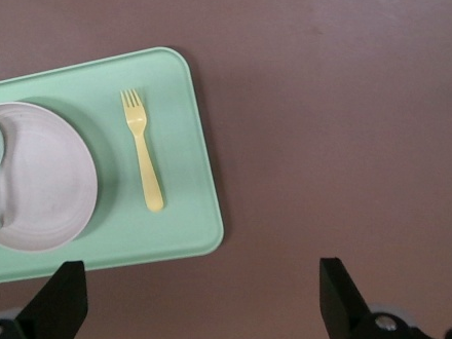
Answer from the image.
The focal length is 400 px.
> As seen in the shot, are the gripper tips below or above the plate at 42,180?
Below.
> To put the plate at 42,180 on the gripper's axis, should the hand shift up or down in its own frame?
Down.
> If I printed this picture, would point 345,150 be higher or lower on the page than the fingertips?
Higher.
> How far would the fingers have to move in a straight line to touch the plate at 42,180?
42.5cm.
